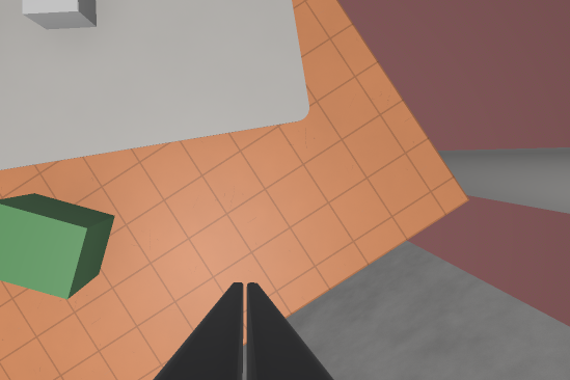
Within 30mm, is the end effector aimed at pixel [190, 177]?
Nope.
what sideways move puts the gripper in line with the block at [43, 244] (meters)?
left 0.145
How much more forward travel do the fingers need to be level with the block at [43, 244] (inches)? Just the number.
7.6
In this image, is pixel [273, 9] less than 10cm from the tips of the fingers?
Nope.
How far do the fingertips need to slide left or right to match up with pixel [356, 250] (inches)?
right 3.7
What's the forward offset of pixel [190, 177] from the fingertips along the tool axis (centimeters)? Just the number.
26.4
